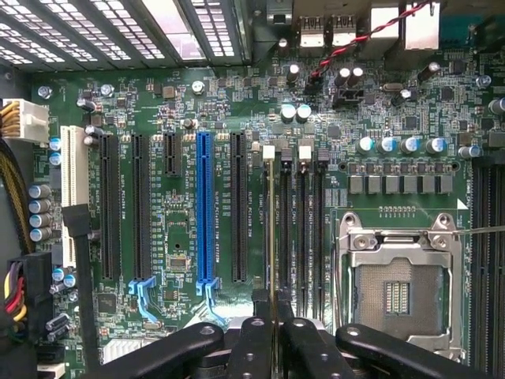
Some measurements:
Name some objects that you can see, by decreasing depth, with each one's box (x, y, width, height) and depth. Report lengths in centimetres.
1. silver cylindrical capacitor: [29, 213, 23, 15], 19.4 cm
2. silver cylindrical capacitor: [28, 184, 23, 15], 19.3 cm
3. silver cylindrical capacitor: [29, 227, 22, 15], 19.2 cm
4. silver cylindrical capacitor: [28, 199, 23, 15], 19.2 cm
5. black PCIe slot: [99, 135, 22, 145], 18.8 cm
6. blue PCIe slot: [196, 132, 19, 163], 18.8 cm
7. silver cylindrical capacitor: [76, 98, 20, 15], 18.7 cm
8. black PCIe slot: [230, 132, 18, 150], 18.6 cm
9. black PCIe slot: [132, 134, 20, 146], 18.6 cm
10. white PCI slot: [60, 126, 29, 141], 18.3 cm
11. black RAM slot: [163, 132, 18, 46], 18.3 cm
12. silver cylindrical capacitor: [280, 104, 17, 19], 18.1 cm
13. silver cylindrical capacitor: [356, 137, 18, 18], 17.9 cm
14. black flat cable: [62, 205, 38, 168], 17.7 cm
15. silver cylindrical capacitor: [488, 98, 17, 17], 17.7 cm
16. silver cylindrical capacitor: [400, 137, 21, 17], 17.6 cm
17. silver cylindrical capacitor: [425, 137, 22, 17], 17.5 cm
18. silver cylindrical capacitor: [391, 89, 21, 18], 17.5 cm
19. silver cylindrical capacitor: [458, 145, 24, 14], 17.5 cm
20. silver cylindrical capacitor: [417, 62, 24, 21], 17.2 cm

